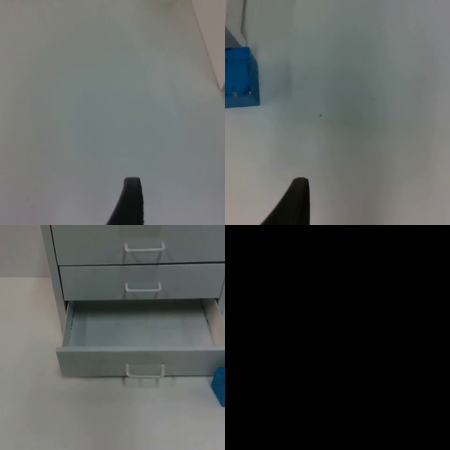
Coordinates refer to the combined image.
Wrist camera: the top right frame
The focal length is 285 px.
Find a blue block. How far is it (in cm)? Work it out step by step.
Location: (228, 77)
Edge pixels: (226, 48), (229, 107)
Span in pixels = sqrt((229 - 226)^2 + (107 - 48)^2) = 59 px
True span: about 6.3 cm
Distance from the camera = focal length * true span / span in pixels = 285 * 6.3 / 59 = 30.4 cm
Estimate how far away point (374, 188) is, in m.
0.316
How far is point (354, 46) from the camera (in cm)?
34.3
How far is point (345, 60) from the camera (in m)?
0.339
